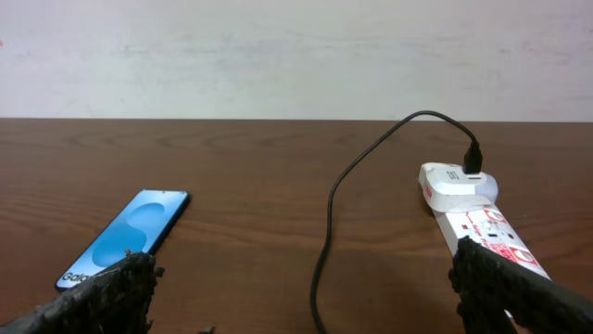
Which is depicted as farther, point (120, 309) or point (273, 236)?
point (273, 236)

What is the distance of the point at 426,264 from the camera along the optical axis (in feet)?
0.975

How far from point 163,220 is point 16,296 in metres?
0.144

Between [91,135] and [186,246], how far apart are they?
42.1 cm

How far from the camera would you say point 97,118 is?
0.680m

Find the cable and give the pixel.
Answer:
(324, 250)

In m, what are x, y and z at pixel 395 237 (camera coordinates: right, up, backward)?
(0.112, -0.078, -0.331)

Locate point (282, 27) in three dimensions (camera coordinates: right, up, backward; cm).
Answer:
(-2.1, 25.0, -54.2)

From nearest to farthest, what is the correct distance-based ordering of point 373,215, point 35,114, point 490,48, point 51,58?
point 373,215, point 490,48, point 51,58, point 35,114

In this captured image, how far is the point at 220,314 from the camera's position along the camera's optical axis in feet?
0.859

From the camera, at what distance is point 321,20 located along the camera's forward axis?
1.738ft

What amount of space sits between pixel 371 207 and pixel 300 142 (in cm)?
20.2

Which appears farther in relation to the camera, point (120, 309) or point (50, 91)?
point (50, 91)

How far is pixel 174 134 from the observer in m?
0.587

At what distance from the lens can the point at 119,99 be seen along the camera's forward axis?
25.81 inches

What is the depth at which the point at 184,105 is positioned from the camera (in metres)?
0.645

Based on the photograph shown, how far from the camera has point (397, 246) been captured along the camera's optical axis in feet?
1.050

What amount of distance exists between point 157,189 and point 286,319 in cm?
27.3
